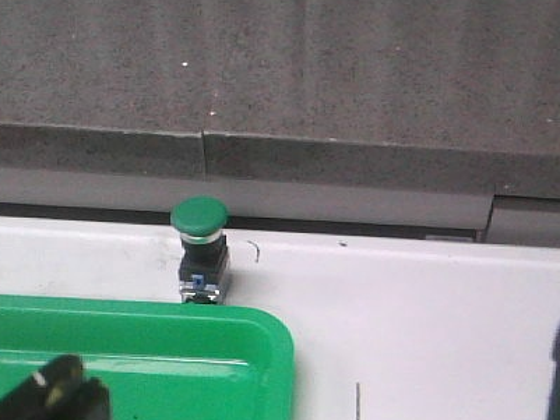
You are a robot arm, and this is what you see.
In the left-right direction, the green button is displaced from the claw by 81 mm to the left.
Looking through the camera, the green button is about 463 mm away.
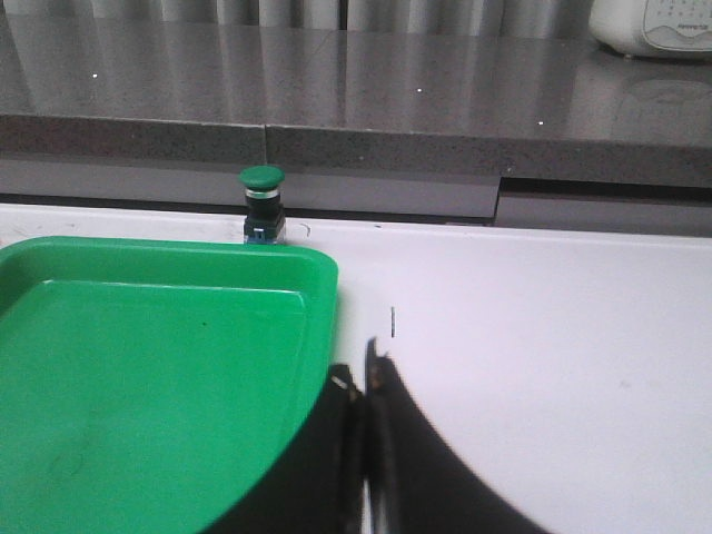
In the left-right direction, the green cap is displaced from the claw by 79 mm to the left.
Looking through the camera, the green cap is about 450 mm away.
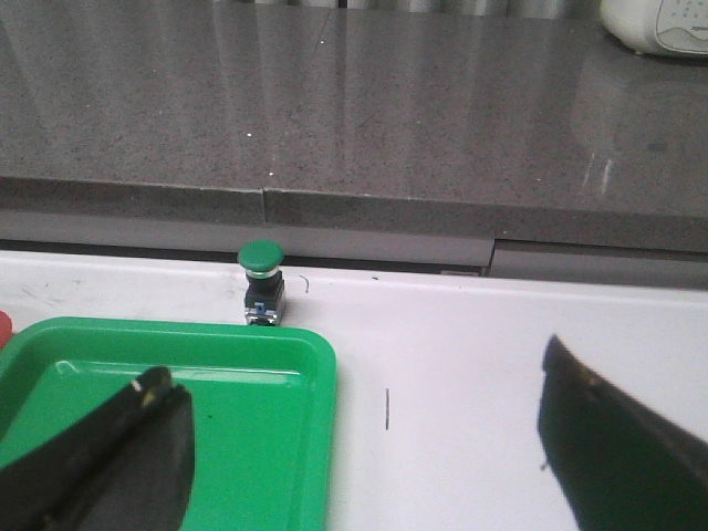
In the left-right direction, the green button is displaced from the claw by 81 mm to the left.
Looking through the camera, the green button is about 463 mm away.
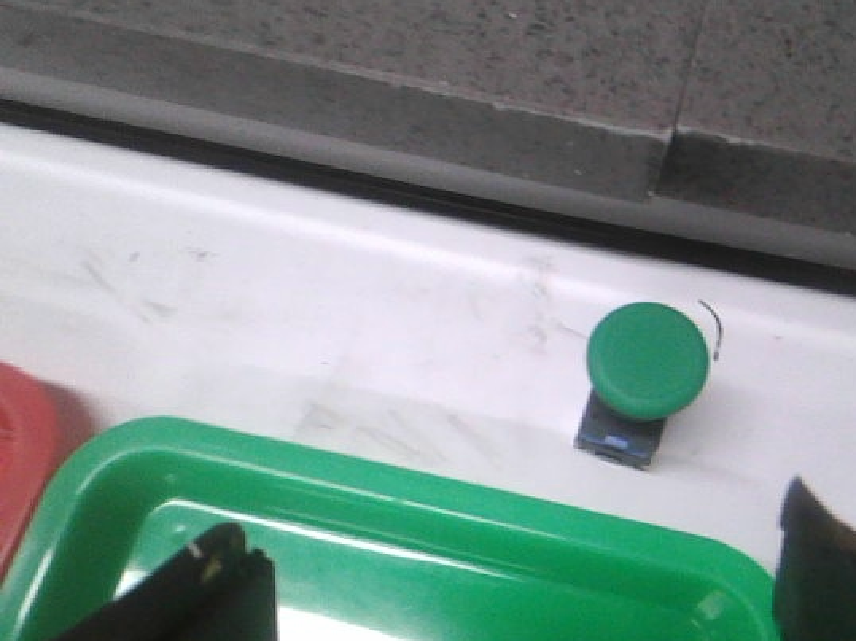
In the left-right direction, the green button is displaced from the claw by 41 mm to the right.
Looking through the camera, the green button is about 242 mm away.
